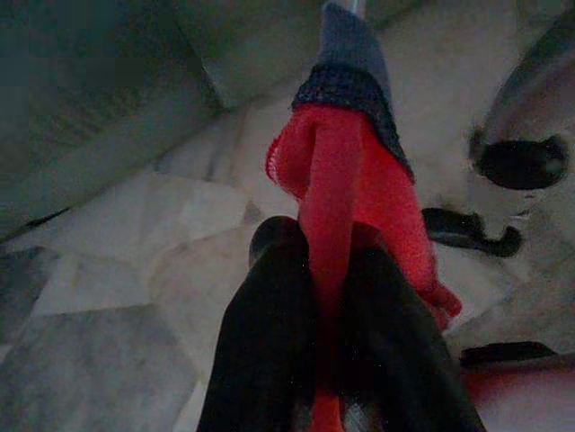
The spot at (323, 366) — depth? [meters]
0.067
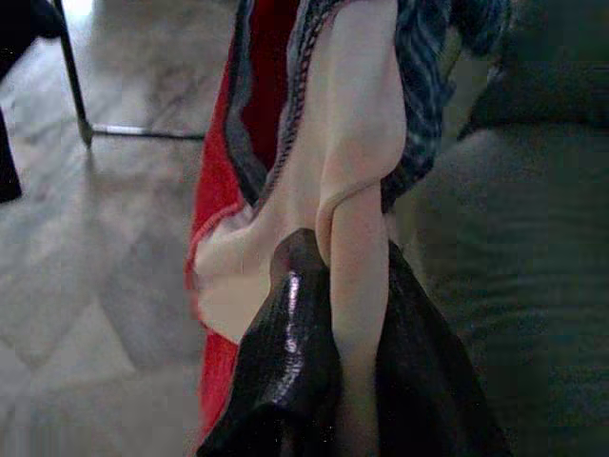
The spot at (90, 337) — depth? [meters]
0.626
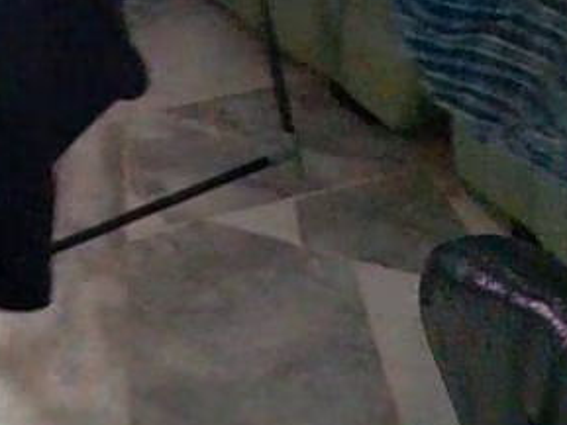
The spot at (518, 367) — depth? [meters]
0.081
